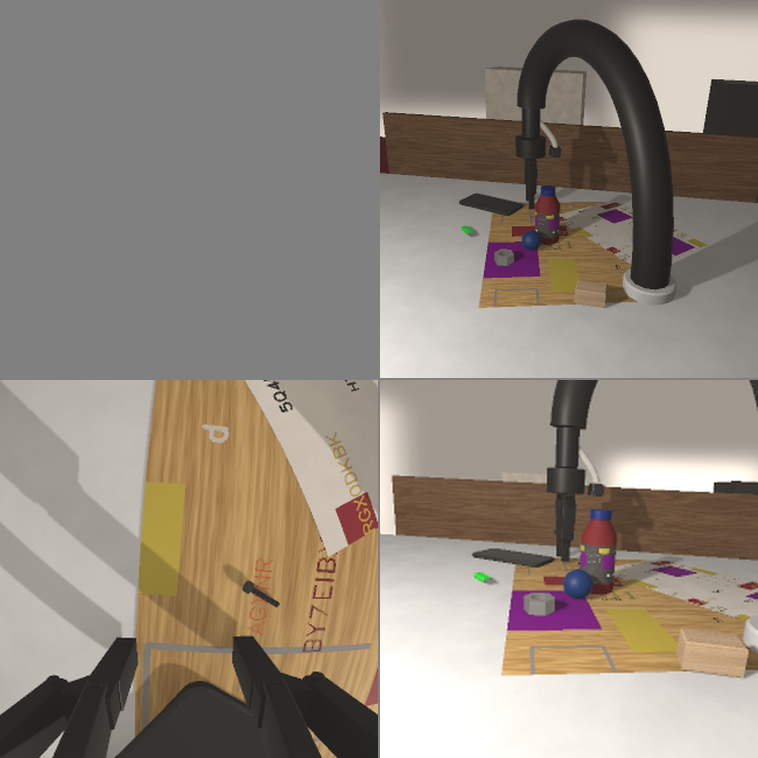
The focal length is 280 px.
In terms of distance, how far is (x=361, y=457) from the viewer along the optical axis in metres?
0.122

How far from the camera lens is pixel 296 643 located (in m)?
0.137

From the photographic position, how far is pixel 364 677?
143 mm

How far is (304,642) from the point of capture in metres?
0.137

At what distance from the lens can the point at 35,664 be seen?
0.135 m

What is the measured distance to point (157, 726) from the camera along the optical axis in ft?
0.435

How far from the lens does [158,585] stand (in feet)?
0.424
